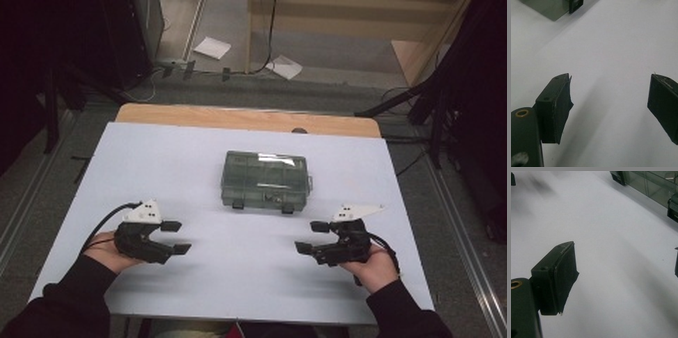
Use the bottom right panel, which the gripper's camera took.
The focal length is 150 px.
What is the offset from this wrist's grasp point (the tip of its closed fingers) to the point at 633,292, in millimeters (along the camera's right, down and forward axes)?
(14, 31, 35)

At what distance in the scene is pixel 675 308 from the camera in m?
0.123

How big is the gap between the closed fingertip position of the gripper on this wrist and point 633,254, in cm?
5.9

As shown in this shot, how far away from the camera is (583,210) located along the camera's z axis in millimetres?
235

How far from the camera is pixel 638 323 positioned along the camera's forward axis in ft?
0.425

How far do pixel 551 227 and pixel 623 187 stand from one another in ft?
0.416

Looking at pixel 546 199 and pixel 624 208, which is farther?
pixel 546 199

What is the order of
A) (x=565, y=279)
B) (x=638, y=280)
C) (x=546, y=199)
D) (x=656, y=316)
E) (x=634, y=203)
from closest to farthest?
(x=565, y=279) < (x=656, y=316) < (x=638, y=280) < (x=634, y=203) < (x=546, y=199)

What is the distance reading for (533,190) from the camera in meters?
0.326

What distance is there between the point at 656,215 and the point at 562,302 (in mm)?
153

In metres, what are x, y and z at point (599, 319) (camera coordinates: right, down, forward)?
(0.005, 0.063, 0.146)

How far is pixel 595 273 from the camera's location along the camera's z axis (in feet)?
0.566

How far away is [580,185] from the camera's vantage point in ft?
0.895

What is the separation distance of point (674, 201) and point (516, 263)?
22.1 cm

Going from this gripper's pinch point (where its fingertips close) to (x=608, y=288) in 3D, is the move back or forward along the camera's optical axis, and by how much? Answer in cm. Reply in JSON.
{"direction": "forward", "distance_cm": 4.7}

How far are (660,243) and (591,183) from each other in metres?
0.171

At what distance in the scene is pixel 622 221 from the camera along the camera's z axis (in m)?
0.196

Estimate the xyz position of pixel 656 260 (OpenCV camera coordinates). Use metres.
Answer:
(0.065, 0.006, 0.151)

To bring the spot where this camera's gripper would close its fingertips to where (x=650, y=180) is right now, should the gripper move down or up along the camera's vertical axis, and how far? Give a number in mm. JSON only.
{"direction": "up", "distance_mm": 92}

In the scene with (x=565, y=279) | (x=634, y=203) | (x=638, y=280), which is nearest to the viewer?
(x=565, y=279)

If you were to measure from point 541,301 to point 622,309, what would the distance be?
0.288 ft

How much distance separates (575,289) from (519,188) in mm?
292

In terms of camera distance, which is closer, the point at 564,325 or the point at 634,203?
the point at 564,325

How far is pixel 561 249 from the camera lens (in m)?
0.091

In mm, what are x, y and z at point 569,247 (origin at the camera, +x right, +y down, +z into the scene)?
(-15, -4, 93)

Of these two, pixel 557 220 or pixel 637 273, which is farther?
pixel 557 220

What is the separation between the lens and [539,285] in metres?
0.074
